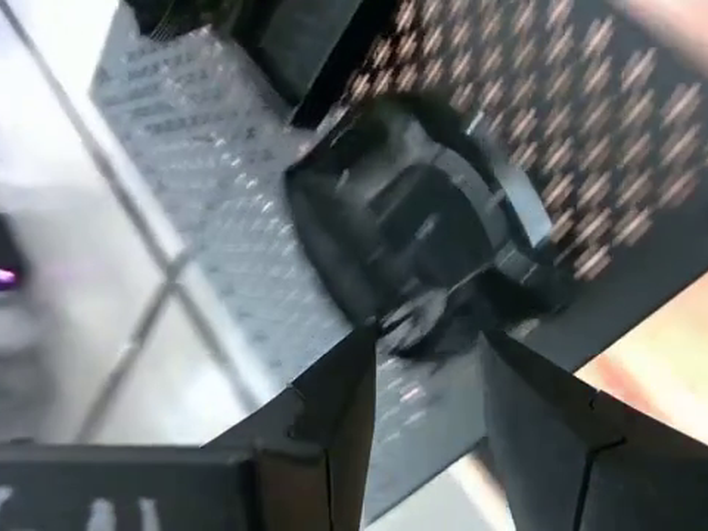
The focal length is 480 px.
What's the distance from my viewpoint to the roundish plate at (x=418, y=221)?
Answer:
It's about 173 millimeters away.
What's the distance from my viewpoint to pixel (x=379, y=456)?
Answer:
It's about 209 millimeters away.
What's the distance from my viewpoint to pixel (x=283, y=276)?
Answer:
It's about 235 millimeters away.
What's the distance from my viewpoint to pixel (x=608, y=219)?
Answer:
It's about 141 millimeters away.
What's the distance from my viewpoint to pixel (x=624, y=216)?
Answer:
It's about 138 millimeters away.
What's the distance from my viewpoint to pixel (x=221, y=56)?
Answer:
It's about 243 millimeters away.
